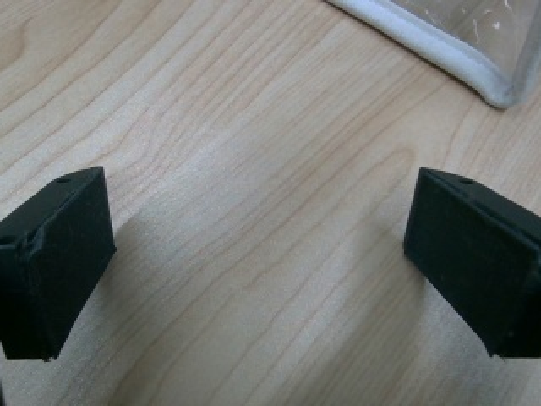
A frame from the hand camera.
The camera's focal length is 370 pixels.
How far apart are point x=528, y=312 and point x=229, y=378 in real space, point to point? Measure in mm. Just the number.
Answer:
67
quick check: point x=479, y=65 or point x=438, y=235 closer to cam?
Answer:
point x=438, y=235
I want to know how far point x=438, y=235 is from point x=366, y=266. Measure in mm. Just the number.
Answer:
25
What is the distance between the camera and point x=229, y=378? Measure in mm. Just the number.
Answer:
94
